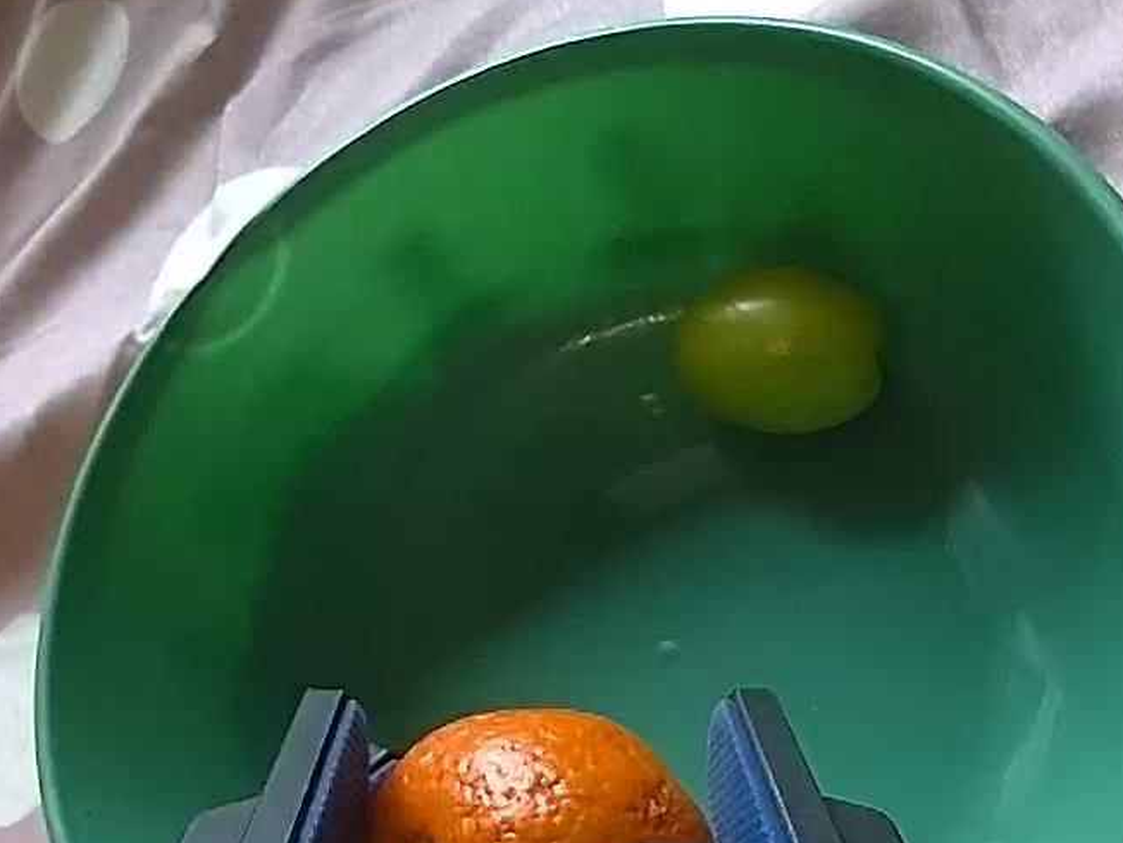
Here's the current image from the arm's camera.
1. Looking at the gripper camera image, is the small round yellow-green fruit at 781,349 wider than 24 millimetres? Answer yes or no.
yes
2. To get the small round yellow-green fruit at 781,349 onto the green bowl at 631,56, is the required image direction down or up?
up
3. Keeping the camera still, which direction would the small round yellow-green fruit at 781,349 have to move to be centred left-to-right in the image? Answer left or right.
left
